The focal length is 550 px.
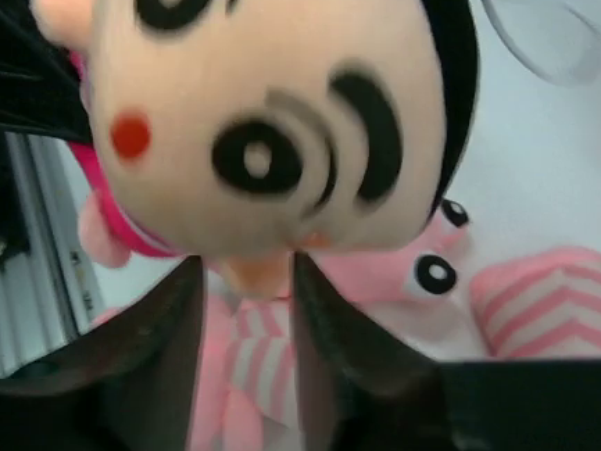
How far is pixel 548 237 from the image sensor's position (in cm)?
42.9

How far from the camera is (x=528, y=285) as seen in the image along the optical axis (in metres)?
0.353

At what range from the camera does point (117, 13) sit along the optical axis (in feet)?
0.403

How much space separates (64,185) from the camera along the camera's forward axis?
55.8 centimetres

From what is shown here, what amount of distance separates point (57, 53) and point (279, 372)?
23.2 centimetres

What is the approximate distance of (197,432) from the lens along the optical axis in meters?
0.358

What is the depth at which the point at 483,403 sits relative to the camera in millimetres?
34

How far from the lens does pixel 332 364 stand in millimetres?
77

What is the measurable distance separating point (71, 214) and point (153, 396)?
1.635 feet

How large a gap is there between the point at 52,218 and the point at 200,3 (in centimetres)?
48.3

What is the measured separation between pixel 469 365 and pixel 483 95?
506mm

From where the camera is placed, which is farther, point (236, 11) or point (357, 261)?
point (357, 261)

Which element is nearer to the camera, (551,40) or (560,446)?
(560,446)

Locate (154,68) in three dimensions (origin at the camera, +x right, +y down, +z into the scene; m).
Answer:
(-0.034, -0.036, 0.123)

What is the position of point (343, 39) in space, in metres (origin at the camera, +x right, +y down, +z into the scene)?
(0.010, -0.043, 0.125)

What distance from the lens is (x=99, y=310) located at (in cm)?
48.2

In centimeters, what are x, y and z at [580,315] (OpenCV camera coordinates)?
(16.3, 5.2, 33.1)

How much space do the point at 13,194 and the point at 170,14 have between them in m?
0.515

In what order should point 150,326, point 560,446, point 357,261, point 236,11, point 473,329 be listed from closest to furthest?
point 560,446
point 150,326
point 236,11
point 357,261
point 473,329

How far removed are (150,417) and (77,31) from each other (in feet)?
0.443

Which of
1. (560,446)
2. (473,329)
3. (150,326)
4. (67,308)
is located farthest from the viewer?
(67,308)

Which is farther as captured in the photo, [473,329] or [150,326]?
[473,329]

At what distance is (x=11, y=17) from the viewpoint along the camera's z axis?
19.0cm
